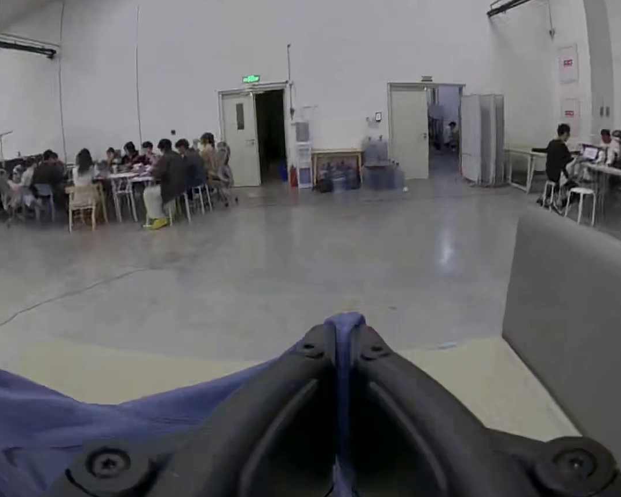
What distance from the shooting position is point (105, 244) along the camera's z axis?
152.91 inches

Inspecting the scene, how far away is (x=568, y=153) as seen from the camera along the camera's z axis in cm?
340.5

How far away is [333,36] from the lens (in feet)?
18.723

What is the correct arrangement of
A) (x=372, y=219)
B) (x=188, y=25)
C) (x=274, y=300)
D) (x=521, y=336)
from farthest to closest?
(x=188, y=25)
(x=372, y=219)
(x=274, y=300)
(x=521, y=336)

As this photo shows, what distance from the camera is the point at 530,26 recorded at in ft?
17.208

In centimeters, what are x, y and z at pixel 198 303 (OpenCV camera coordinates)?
(-88.5, 45.5, 253.8)

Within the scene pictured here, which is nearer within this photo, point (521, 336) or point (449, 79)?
point (521, 336)

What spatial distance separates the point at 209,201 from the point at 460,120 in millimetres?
5295

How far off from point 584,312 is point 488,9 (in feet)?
25.679

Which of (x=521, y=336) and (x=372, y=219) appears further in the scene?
(x=372, y=219)

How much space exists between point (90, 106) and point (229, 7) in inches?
156.67

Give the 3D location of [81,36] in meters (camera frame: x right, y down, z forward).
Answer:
(-5.686, -4.696, 5.547)

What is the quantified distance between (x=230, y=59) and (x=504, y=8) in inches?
230.36

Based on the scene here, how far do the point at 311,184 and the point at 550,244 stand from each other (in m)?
6.026

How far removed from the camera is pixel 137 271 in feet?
10.110

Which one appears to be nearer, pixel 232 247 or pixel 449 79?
pixel 232 247

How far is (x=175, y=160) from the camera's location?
14.051 feet

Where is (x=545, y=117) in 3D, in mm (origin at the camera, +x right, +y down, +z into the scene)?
(5558, -2918, 6012)

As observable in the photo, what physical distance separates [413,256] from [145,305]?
98.45 inches

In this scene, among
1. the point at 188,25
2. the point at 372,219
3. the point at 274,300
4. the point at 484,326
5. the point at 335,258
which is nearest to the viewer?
the point at 484,326

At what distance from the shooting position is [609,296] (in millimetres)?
526

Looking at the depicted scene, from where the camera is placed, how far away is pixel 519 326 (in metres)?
0.932

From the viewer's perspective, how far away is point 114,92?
6099mm
